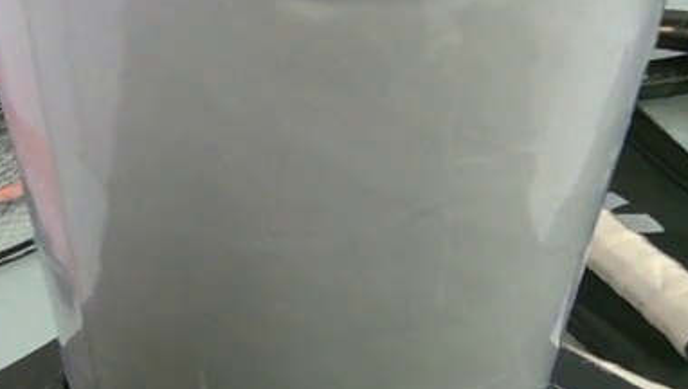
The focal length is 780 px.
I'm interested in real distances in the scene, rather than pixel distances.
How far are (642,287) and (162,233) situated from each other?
1.039 ft

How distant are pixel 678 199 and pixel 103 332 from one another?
1.284ft

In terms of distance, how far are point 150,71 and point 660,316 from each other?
0.32m

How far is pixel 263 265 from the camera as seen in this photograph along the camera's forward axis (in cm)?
6.0

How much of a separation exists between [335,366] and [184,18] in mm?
32

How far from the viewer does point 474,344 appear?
6.8 cm

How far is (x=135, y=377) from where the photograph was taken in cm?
7.1

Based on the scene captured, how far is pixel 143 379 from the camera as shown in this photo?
0.230 feet

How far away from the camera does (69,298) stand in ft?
0.23

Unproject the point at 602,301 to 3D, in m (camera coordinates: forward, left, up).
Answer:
(0.355, -0.117, -0.049)

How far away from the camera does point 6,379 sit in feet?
0.30

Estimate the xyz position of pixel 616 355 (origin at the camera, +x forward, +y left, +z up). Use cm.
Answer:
(33.3, -11.6, -6.9)

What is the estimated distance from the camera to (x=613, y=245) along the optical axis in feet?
1.18

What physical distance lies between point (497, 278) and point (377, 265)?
0.037 ft

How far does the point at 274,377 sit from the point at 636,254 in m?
0.32

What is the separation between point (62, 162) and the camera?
0.06 metres

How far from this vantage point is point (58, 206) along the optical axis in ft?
0.21

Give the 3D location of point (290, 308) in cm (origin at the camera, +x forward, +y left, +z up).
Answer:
(6.2, 0.4, -0.9)
